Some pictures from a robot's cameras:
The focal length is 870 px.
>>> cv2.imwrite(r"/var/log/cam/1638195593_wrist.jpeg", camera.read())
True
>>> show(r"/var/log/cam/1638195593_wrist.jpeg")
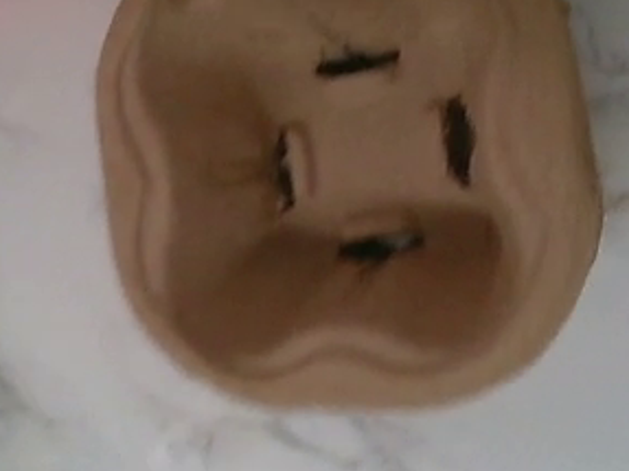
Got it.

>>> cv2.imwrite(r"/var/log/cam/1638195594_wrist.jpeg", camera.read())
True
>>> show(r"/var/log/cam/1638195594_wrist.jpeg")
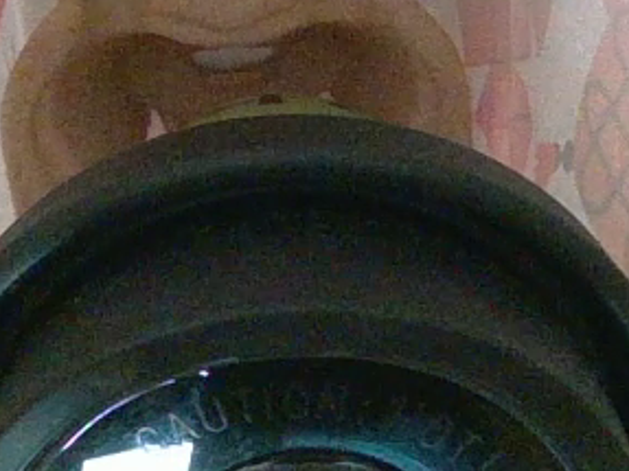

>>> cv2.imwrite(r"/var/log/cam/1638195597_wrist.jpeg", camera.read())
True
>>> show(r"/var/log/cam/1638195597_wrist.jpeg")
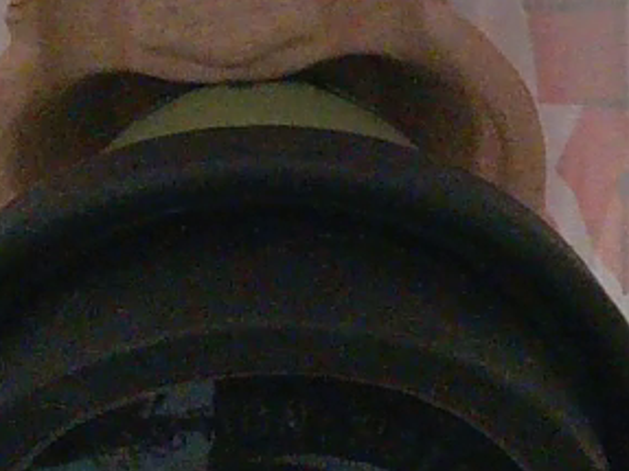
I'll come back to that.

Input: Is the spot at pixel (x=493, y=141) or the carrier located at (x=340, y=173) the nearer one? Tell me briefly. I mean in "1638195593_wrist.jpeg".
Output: That's the spot at pixel (x=493, y=141).
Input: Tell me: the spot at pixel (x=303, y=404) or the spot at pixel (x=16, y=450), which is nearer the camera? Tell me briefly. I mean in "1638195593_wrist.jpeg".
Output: Pretty sure it's the spot at pixel (x=303, y=404).
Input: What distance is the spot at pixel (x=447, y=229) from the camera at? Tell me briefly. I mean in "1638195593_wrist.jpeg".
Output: About 21.1 cm.
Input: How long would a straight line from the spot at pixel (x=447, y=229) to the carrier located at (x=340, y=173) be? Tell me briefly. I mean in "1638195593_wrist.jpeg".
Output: Close to 3.0 cm.
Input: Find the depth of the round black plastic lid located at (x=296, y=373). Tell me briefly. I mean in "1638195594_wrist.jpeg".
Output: Close to 7.3 cm.
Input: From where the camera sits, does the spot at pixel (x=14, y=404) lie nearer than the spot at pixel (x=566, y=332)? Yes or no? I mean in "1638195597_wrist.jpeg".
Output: yes
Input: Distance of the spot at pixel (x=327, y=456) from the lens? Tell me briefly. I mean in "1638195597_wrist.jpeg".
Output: That's 7.7 cm.
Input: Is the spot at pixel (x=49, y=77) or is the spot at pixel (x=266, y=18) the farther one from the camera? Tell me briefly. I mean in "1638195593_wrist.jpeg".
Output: That's the spot at pixel (x=49, y=77).
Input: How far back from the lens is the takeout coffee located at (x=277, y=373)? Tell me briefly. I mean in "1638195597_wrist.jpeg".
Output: It's about 7.4 cm away.
